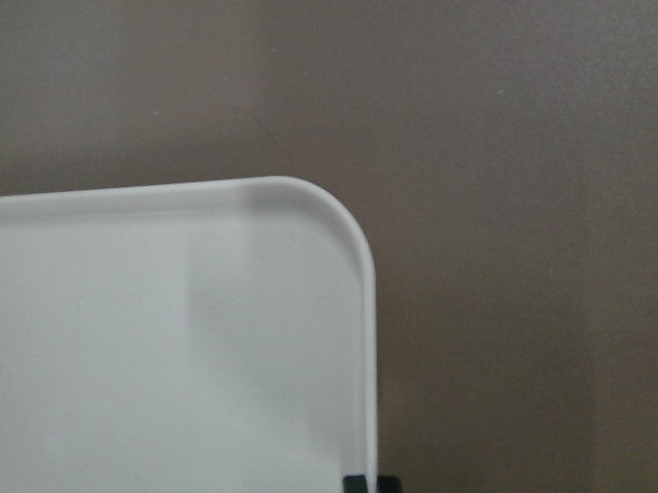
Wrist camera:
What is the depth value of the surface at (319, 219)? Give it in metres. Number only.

0.213

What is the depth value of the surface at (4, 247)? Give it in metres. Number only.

0.253

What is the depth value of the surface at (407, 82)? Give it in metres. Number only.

0.208

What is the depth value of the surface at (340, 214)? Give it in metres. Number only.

0.211

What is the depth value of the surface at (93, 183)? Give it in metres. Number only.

0.260

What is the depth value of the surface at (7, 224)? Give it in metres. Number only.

0.254

